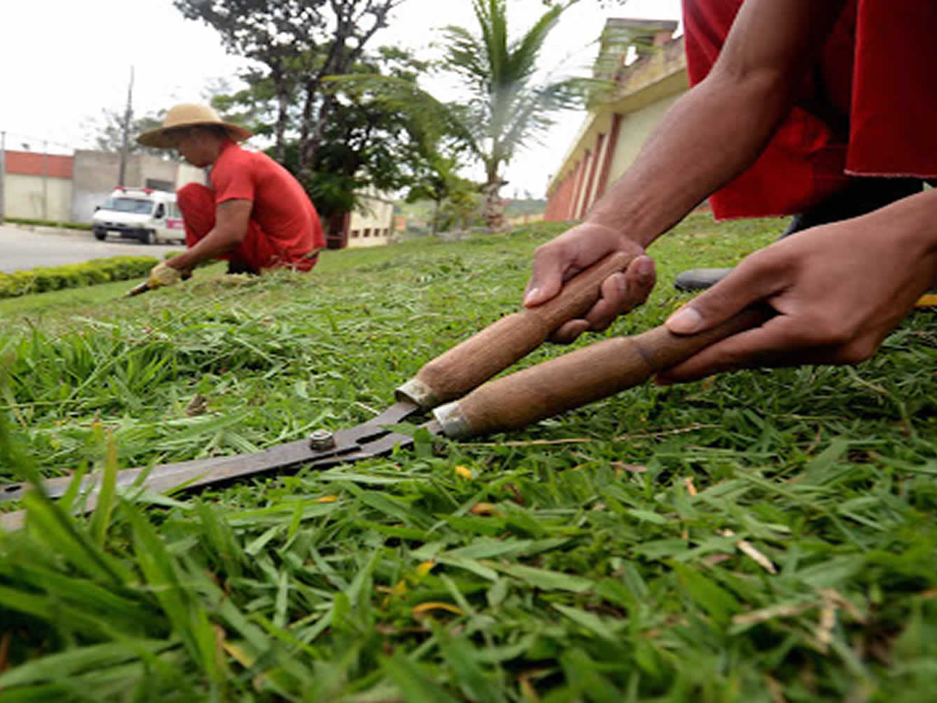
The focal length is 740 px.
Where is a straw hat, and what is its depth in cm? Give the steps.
Position in the image: (188, 120)
Opposite edges: (139, 135), (250, 130)
Span in the image = √((250 − 139)² + (135 − 130)²) = 111 px
Actual span ≈ 42.4 cm
Distance = focal length × actual span ÷ span in the image = 740 × 42.4 ÷ 111 = 282.7 cm
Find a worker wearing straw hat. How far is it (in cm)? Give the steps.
Position in the image: (235, 200)
Opposite edges: (168, 111), (297, 270)
Span in the image = √((297 − 168)² + (270 − 111)²) = 205 px
Actual span ≈ 80.3 cm
Distance = focal length × actual span ÷ span in the image = 740 × 80.3 ÷ 205 = 289.9 cm
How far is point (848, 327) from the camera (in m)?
0.906
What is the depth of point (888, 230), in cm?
90.4
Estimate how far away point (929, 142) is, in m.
1.121
